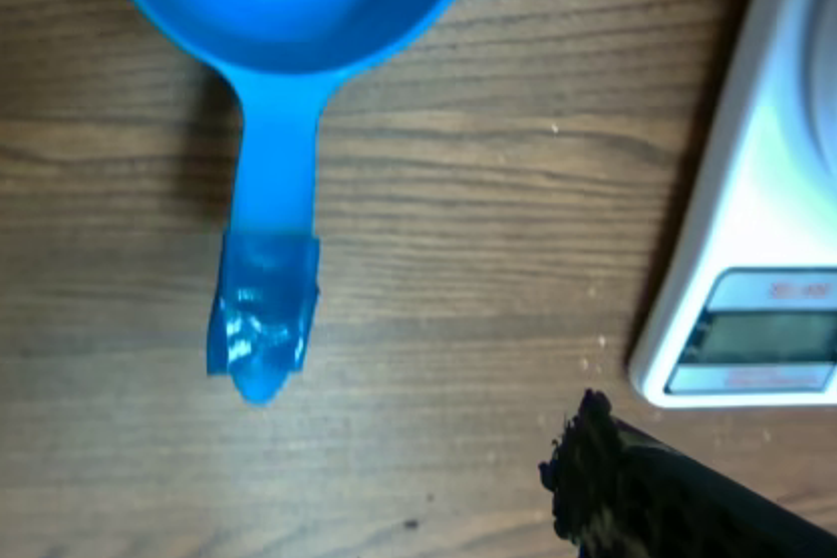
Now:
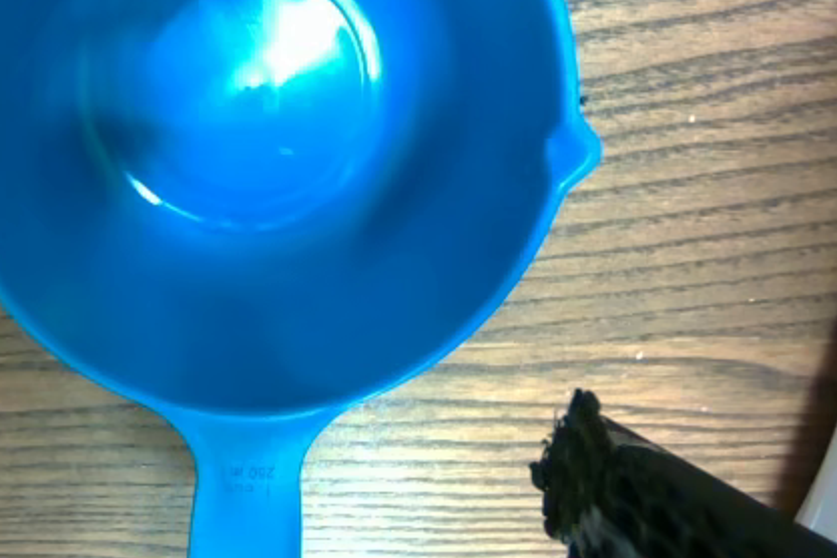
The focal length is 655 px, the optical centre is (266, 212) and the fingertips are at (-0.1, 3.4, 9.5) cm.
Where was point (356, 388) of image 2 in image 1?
[358, 59]
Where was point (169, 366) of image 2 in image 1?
[230, 35]
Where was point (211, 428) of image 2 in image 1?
[258, 83]
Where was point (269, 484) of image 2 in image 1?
[296, 129]
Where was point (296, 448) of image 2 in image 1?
[315, 102]
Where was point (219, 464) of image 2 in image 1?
[262, 112]
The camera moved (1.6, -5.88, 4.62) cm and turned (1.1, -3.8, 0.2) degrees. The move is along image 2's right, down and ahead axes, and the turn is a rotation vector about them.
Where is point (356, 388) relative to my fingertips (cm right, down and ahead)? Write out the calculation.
Match in image 1: (358, 59)
Lens distortion: small
Without the rotation = (358, 59) rotated by (-1.1, 3.8, -0.2) degrees = (402, 70)
Disparity in y = 70 − 388 = -318 px
Pixels from centre = 70 − 212 = -142 px
Depth = (focal length × move down − pixels from centre × move ahead) ÷ disparity = (655 × (-5.88) − (-142) × 4.62) ÷ (-318) = (-3851.4 − (-656.04)) ÷ (-318) = -3195.36 ÷ (-318) = 10.0 cm
Right of the camera = (x − centre x) × depth ÷ focal length = (356 − 266) × 10.0 ÷ 655 = 1.4 cm
Down from the camera = (y − centre y) × depth ÷ focal length = (388 − 212) × 10.0 ÷ 655 = 2.7 cm
Offset = (right, down, depth) − fingertips = (1.4, 2.7, 10.0) − (-0.1, 3.4, 9.5) = (1.5, -0.7, 0.5) cm
Would the fingertips close on that exact spot? maybe
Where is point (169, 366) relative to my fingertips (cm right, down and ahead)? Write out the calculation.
Match in image 1: (230, 35)
Lens distortion: small
Without the rotation = (230, 35) rotated by (-1.1, 3.8, -0.2) degrees = (273, 49)
Disparity in y = 49 − 366 = -317 px
Pixels from centre = 49 − 212 = -163 px
Depth = (focal length × move down − pixels from centre × move ahead) ÷ disparity = (655 × (-5.88) − (-163) × 4.62) ÷ (-317) = (-3851.4 − (-753.06)) ÷ (-317) = -3098.34 ÷ (-317) = 9.8 cm
Right of the camera = (x − centre x) × depth ÷ focal length = (169 − 266) × 9.8 ÷ 655 = -1.5 cm
Down from the camera = (y − centre y) × depth ÷ focal length = (366 − 212) × 9.8 ÷ 655 = 2.3 cm
Offset = (right, down, depth) − fingertips = (-1.5, 2.3, 9.8) − (-0.1, 3.4, 9.5) = (-1.4, -1.1, 0.3) cm
Would the fingertips close on that exact spot? maybe
